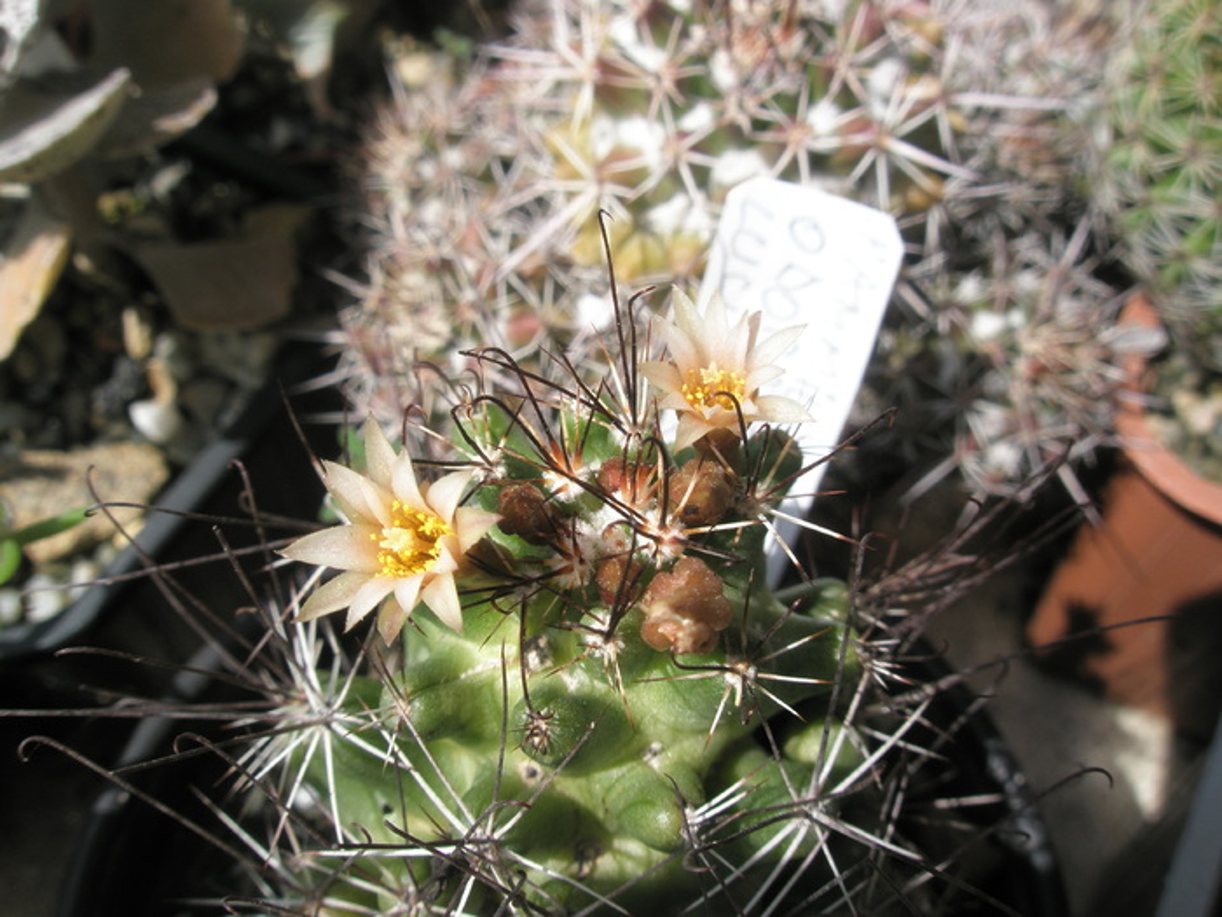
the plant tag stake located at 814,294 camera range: 16.8 centimeters
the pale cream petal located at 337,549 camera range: 12.8 centimeters
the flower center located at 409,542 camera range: 12.8 centimeters
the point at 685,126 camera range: 19.5 centimeters
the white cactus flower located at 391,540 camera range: 12.8 centimeters
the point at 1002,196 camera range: 23.0 centimeters
